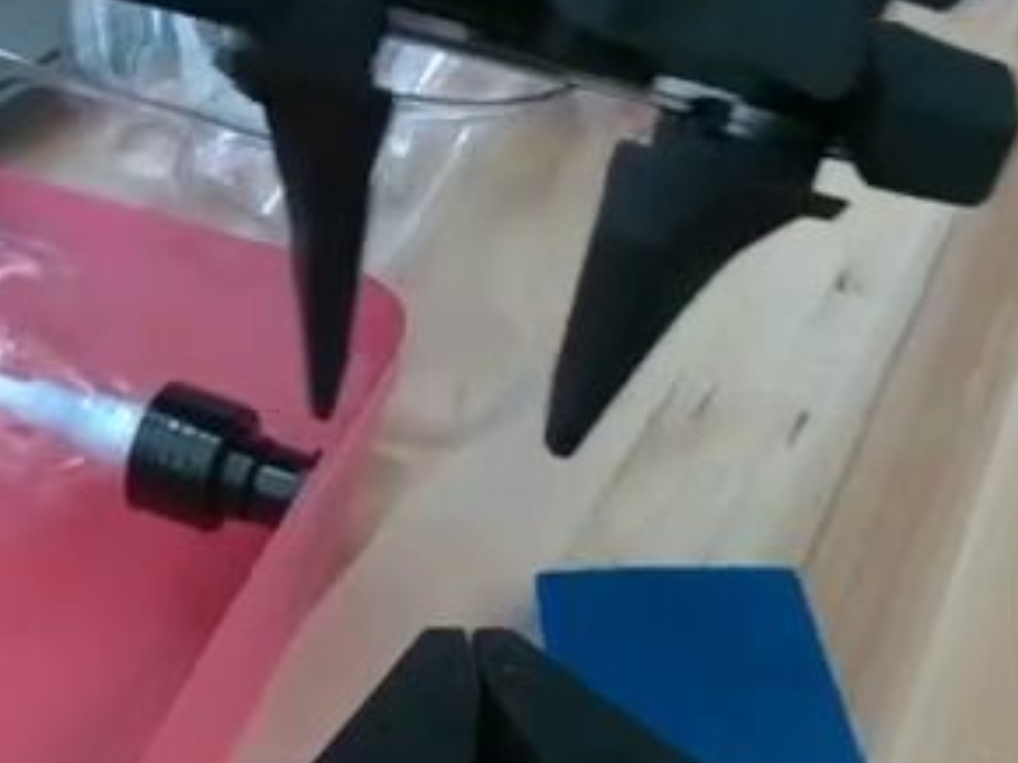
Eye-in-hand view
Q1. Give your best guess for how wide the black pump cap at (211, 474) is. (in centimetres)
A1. Just about 4 cm.

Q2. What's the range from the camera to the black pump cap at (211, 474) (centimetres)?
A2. 24 cm or so.

